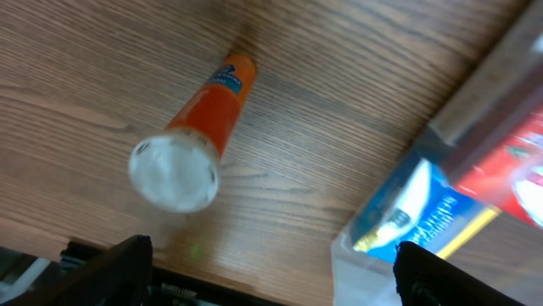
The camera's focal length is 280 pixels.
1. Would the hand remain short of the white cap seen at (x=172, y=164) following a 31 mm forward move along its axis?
Nope.
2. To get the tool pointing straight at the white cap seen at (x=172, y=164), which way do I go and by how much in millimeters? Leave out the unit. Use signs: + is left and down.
35, -25
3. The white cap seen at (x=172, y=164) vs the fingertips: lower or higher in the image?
Higher.
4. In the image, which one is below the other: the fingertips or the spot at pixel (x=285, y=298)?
The spot at pixel (x=285, y=298).
